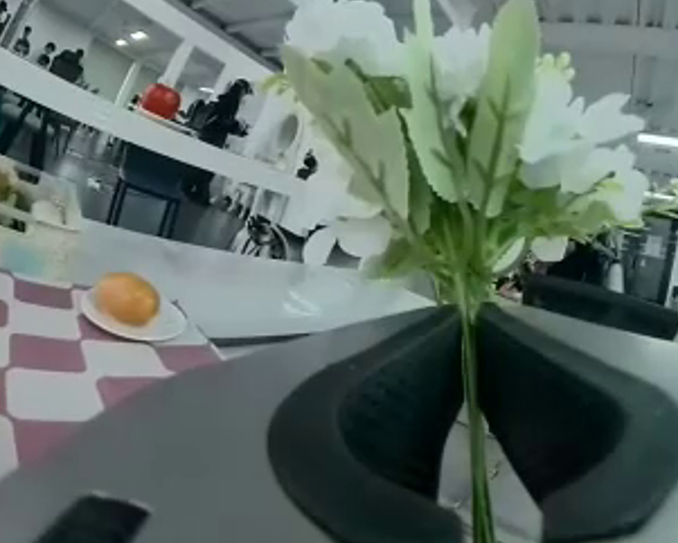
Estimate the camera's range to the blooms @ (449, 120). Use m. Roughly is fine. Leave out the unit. 0.09
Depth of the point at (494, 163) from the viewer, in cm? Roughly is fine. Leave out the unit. 9
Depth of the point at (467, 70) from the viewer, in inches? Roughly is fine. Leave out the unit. 3
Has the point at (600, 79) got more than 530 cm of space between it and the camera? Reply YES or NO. NO
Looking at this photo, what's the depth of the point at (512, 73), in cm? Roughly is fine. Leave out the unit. 8
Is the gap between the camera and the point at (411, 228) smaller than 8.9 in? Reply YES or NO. YES
